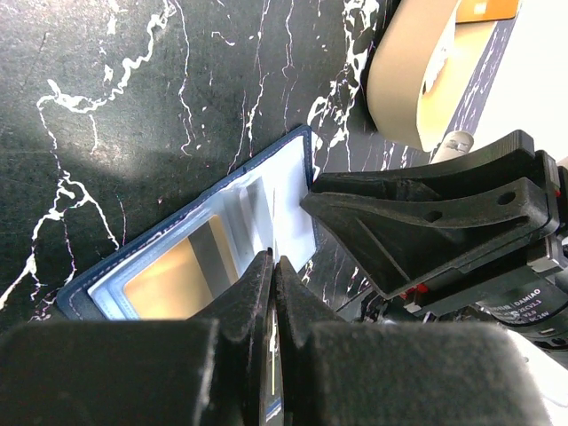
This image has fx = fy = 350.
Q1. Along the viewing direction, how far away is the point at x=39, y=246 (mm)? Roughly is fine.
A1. 118

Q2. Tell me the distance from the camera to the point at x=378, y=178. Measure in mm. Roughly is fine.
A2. 212

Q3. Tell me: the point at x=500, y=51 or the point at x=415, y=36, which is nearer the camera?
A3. point at x=415, y=36

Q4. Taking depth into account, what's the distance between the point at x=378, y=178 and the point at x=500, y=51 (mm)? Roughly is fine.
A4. 516

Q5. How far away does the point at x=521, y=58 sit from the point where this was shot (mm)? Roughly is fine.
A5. 594

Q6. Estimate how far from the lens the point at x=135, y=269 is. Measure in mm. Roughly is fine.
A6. 145

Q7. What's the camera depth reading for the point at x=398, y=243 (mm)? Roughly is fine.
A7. 195

